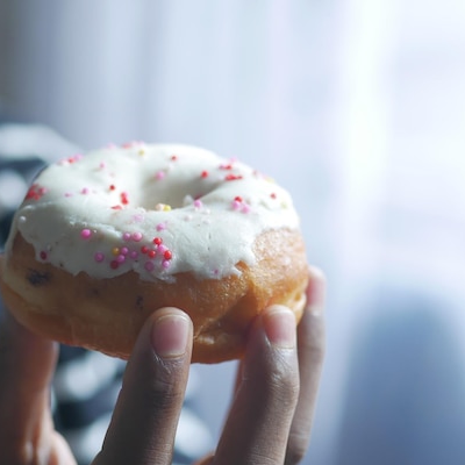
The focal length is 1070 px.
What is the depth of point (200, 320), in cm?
29.1
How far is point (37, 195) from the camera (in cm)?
30.8
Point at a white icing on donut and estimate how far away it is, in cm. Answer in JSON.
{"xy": [151, 213], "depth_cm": 29.4}
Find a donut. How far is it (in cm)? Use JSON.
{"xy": [152, 248], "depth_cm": 28.5}
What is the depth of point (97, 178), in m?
0.31
